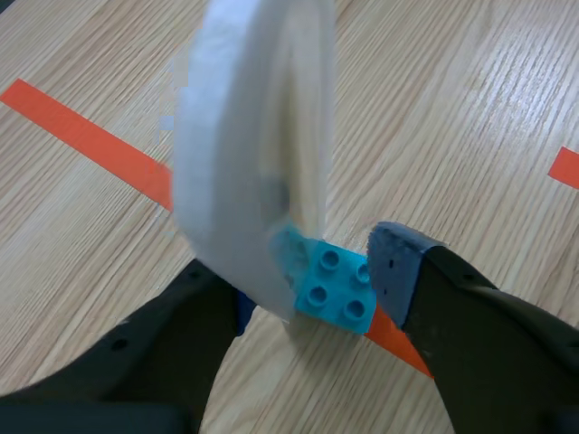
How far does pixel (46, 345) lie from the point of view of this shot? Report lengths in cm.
18.3 centimetres
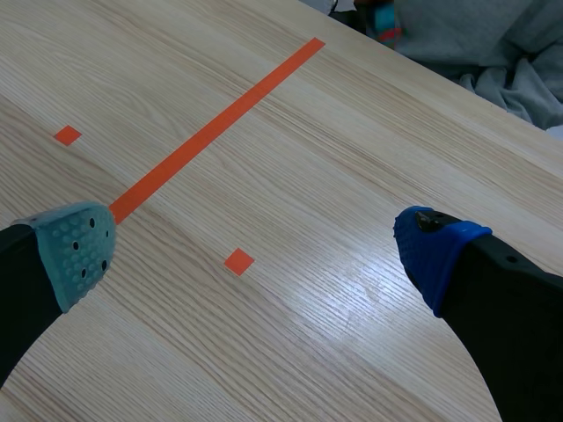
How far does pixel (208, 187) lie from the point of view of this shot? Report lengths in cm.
34.2 centimetres
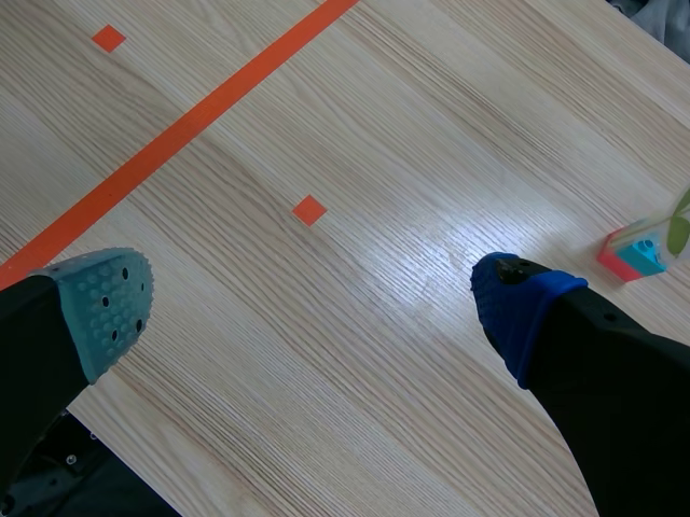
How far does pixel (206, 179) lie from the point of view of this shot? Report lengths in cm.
32.5 centimetres
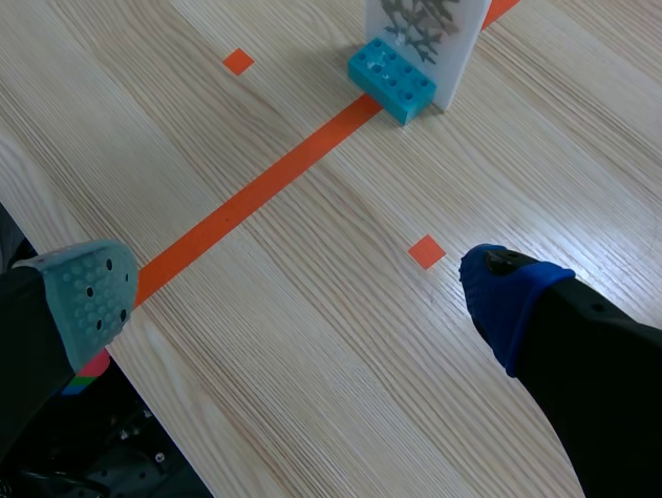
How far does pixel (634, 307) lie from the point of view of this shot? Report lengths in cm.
28.4 centimetres
